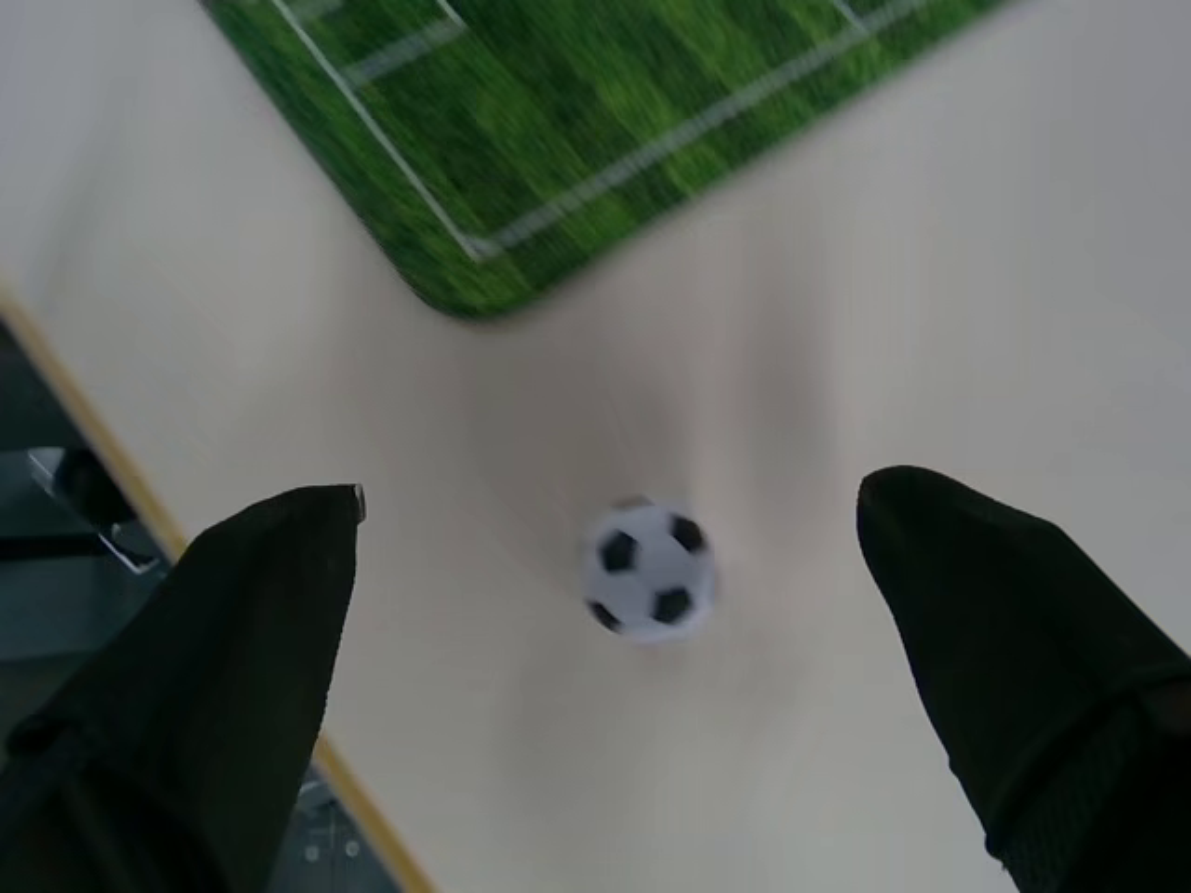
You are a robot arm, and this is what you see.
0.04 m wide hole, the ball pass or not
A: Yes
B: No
A: Yes
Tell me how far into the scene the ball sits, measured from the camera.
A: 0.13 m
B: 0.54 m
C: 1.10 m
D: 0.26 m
A: 0.13 m
